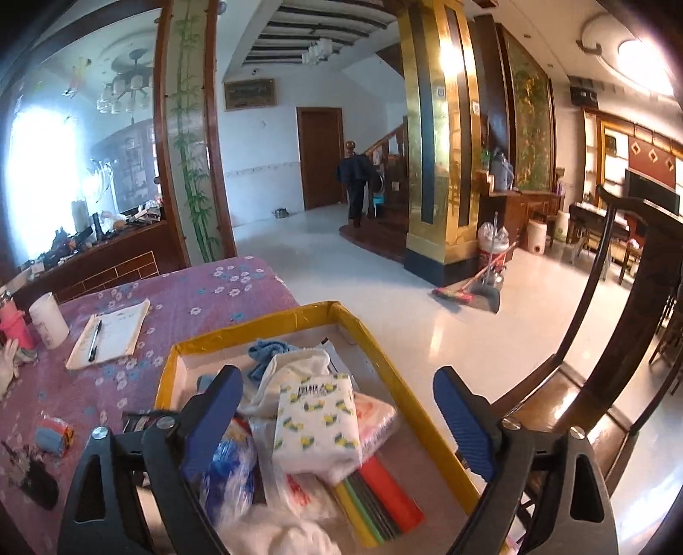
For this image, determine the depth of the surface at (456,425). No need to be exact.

approximately 8 cm

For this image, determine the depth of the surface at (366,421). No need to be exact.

approximately 18 cm

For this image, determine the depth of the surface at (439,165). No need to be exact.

approximately 161 cm

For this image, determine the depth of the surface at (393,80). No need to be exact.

approximately 355 cm

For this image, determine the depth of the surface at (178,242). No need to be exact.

approximately 103 cm

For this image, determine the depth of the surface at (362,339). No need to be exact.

approximately 28 cm

